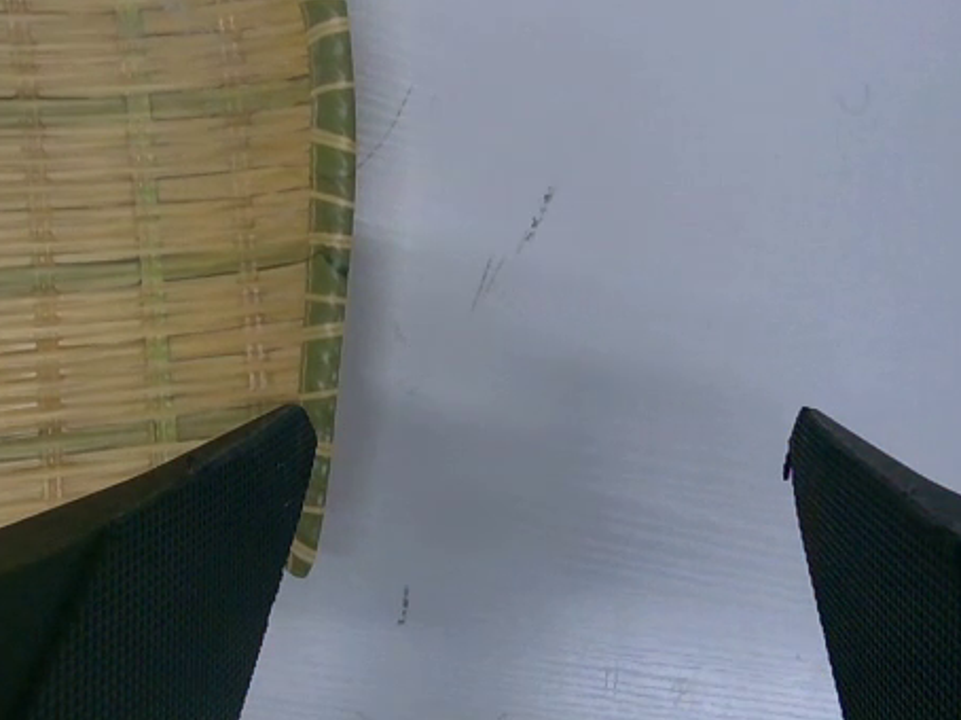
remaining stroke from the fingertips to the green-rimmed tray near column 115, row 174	3 inches.
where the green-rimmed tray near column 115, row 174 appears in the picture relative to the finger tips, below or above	Above.
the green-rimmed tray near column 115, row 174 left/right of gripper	Left.
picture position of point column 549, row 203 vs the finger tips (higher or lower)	Higher.
